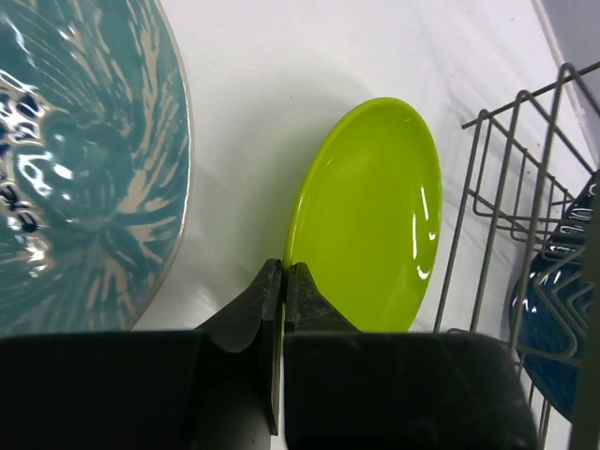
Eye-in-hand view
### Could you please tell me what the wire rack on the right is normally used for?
It is normally used for holding dishes while they dry.

### How far away does point (x=573, y=392) sit from the point where this was shot (centimeters)?
27.2 cm

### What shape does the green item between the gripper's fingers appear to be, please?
It appears as an oval from this angle.

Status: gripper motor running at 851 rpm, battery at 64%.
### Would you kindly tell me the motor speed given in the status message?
The gripper motor is running at 851 rpm.

### What's the range from the camera to point (x=229, y=137) (centimeters)?
17.3 cm

### Which is the more distant of point (x=323, y=302) and the lime plate seen at (x=375, y=216)?
the lime plate seen at (x=375, y=216)

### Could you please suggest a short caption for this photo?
Gripper reaching among colourful dishes

